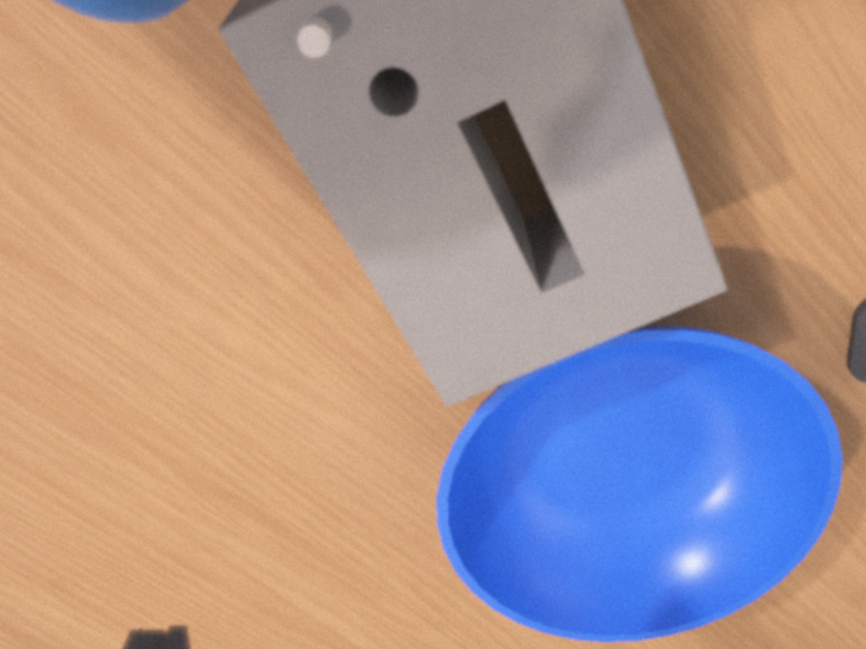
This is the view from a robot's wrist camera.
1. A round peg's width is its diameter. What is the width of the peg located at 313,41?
About 0.006 m.
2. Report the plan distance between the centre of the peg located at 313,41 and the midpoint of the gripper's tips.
About 0.065 m.
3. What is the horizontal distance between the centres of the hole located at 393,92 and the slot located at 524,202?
About 0.035 m.
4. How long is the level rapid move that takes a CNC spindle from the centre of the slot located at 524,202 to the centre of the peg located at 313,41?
About 0.053 m.
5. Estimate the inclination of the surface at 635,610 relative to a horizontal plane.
About 63°.
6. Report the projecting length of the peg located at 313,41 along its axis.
About 0.006 m.
